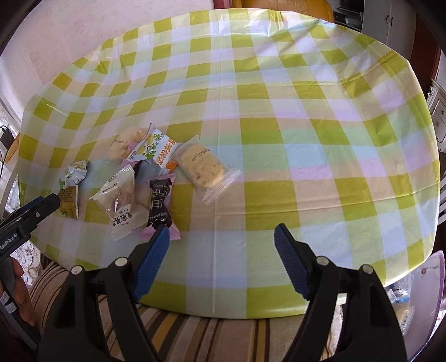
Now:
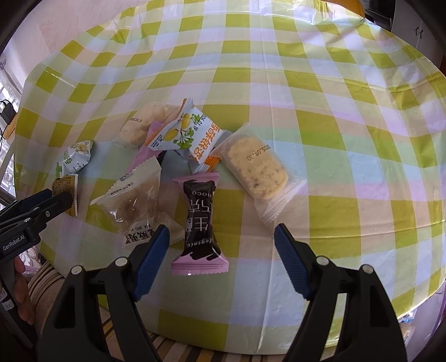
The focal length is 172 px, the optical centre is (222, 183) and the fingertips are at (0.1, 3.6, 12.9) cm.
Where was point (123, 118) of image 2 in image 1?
[109, 141]
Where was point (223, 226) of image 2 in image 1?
[178, 210]
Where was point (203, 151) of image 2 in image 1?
[163, 158]
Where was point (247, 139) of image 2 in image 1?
[193, 146]
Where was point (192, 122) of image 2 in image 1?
[154, 140]
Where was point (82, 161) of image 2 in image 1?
[80, 176]
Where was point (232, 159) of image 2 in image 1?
[183, 162]
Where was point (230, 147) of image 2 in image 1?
[182, 153]
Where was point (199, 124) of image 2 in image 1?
[159, 140]
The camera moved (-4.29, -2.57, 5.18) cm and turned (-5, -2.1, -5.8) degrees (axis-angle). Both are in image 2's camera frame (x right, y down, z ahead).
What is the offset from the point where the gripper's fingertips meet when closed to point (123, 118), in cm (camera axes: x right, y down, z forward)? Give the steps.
In image 1: (109, 141)
Lens distortion: too large to triangulate
Depth ≈ 21.1 cm
Right of the camera ≈ -14.7 cm
Down from the camera ≈ -9.6 cm
From the fingertips = (right, down, depth) − fingertips = (-14.7, -9.6, 21.1) − (0.1, 3.6, 12.9) = (-14.8, -13.2, 8.2) cm
Between the fingers? no
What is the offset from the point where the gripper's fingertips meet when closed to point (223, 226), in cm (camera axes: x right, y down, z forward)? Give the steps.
In image 1: (178, 210)
Lens distortion: small
With the camera's turn undone = (178, 210) rotated by (5, 2.1, 5.8) degrees = (183, 190)
Parallax in x = 183 − 223 = -40 px
Pixels from centre = 183 − 222 = -39 px
Depth = (focal length × move right − pixels from centre × move ahead) / parallax = (172 × (-4.29) − (-39) × 5.18) / (-40) = (-737.88 − (-202.02)) / (-40) = -535.86 / (-40) = 13.4 cm
Right of the camera = (x − centre x) × depth / focal length = (223 − 222) × 13.4 / 172 = 0.1 cm
Down from the camera = (y − centre y) × depth / focal length = (226 − 183) × 13.4 / 172 = 3.4 cm
From the fingertips = (right, down, depth) − fingertips = (0.1, 3.4, 13.4) − (0.1, 3.6, 12.9) = (0.0, -0.2, 0.5) cm
Between the fingers? maybe
